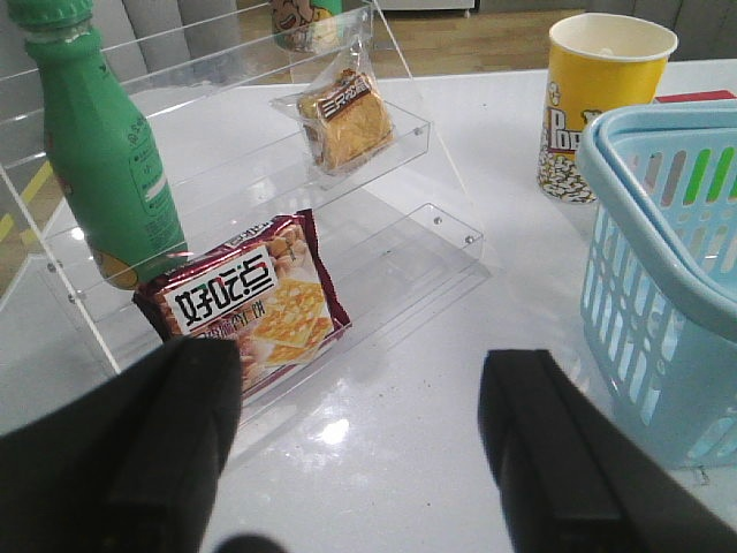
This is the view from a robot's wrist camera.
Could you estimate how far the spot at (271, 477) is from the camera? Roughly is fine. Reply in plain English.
0.41 m, roughly.

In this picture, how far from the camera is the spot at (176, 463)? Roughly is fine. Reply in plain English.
Estimated at 0.08 m.

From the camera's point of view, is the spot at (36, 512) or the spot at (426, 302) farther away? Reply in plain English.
the spot at (426, 302)

